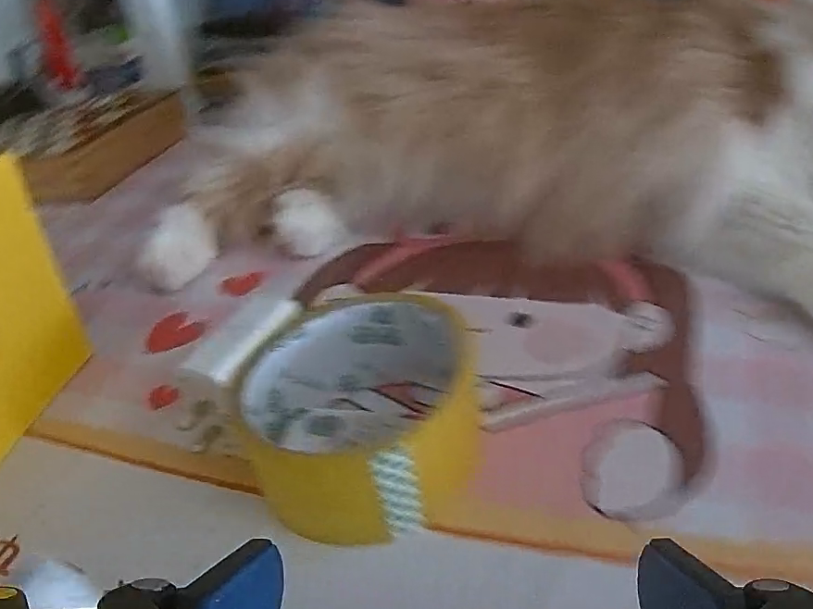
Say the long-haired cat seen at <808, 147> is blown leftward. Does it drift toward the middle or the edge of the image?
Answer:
The middle
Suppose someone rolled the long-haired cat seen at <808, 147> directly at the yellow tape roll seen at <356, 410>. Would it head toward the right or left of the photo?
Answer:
Left
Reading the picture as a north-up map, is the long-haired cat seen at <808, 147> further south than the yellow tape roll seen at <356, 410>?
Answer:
No
